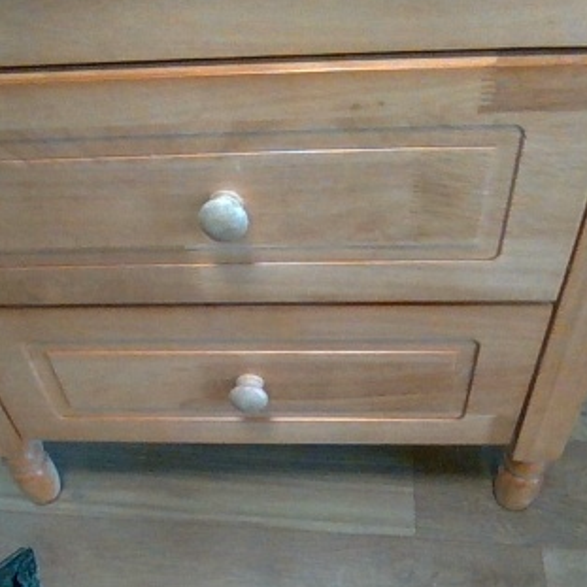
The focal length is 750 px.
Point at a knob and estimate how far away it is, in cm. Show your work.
Position in the image: (221, 216)
Opposite edges: (199, 216), (248, 216)
Apparent size = 248 − 199 = 49 px
Real size ≈ 2.5 cm
Distance from the camera = focal length × real size / apparent size = 750 × 2.5 / 49 = 38.3 cm
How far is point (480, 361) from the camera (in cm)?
48.4
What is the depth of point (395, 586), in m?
0.607
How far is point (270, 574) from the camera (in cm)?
62.0
